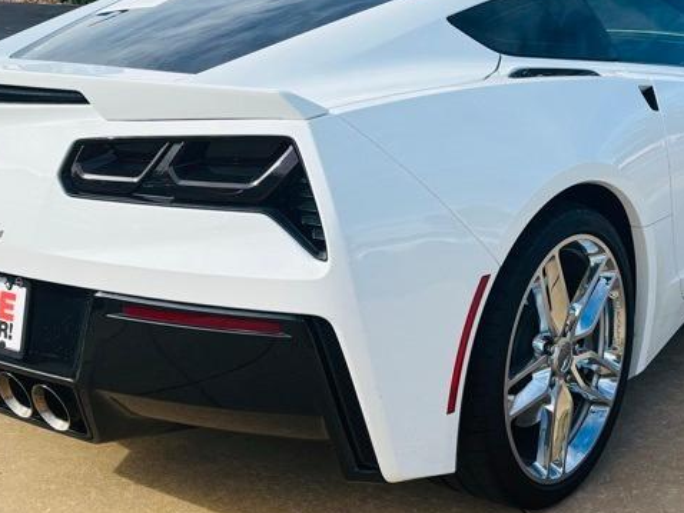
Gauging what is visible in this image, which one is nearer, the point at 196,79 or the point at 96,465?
the point at 196,79

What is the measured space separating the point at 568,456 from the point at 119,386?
1209 mm

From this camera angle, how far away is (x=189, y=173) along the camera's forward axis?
2.57m

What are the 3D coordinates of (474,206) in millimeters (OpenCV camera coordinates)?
(293, -111, 2685)

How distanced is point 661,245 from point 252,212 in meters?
1.45

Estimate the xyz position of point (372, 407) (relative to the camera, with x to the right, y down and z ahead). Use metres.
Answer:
(0.07, 0.32, 2.58)

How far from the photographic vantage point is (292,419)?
2617 mm

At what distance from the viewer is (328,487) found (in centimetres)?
328

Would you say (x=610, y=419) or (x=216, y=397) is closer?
(x=216, y=397)

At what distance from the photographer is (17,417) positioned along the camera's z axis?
2.98m

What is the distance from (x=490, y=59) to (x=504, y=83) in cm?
16

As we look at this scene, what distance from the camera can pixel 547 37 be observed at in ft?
11.2

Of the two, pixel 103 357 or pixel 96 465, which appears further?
pixel 96 465

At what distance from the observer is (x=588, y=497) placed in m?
3.21

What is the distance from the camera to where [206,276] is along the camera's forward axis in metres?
2.49

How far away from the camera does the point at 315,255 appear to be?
2475 mm

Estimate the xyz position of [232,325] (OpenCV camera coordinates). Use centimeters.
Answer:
(-22, 14, 251)

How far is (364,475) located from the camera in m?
2.69

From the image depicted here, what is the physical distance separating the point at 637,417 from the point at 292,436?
144 cm

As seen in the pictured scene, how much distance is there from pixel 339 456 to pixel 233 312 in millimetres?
421

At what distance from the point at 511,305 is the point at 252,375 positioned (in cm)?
64
